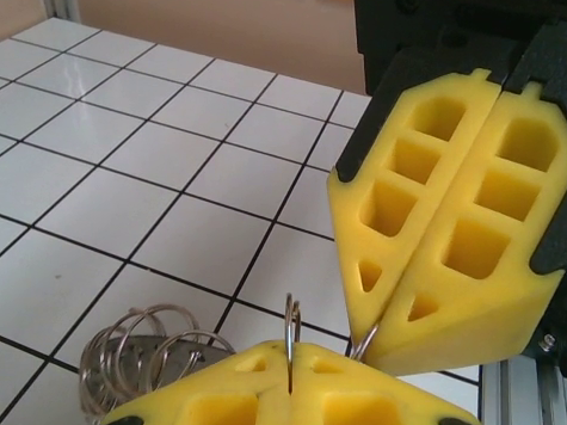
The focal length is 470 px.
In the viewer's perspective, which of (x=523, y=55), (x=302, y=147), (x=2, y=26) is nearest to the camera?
(x=523, y=55)

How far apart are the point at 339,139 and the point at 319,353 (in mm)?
510

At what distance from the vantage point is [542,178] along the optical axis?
0.091 m

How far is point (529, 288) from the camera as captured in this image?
87mm

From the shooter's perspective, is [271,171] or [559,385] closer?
[559,385]

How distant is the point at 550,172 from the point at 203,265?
1.139 feet

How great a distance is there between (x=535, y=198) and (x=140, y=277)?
35.3cm

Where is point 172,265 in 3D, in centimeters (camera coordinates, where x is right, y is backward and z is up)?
(-9.6, -40.9, -4.6)

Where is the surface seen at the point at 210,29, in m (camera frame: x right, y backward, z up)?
(-0.117, -0.747, 0.295)

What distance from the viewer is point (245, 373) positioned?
7.9 cm

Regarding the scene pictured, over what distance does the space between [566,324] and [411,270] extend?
14.64 inches

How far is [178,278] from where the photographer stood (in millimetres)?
400

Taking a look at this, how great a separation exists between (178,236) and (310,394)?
0.376m

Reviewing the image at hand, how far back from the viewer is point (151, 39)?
0.793 meters

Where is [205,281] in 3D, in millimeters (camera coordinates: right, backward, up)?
(-66, -400, -58)

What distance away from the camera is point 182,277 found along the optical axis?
401 mm

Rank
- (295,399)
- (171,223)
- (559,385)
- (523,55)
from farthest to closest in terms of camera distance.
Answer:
(171,223) > (559,385) > (523,55) > (295,399)

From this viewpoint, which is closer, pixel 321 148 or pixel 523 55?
pixel 523 55

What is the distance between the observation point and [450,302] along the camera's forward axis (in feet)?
0.297

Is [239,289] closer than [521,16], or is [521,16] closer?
[521,16]

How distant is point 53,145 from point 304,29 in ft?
1.300

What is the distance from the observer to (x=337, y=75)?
725mm

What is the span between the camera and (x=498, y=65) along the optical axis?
0.337ft
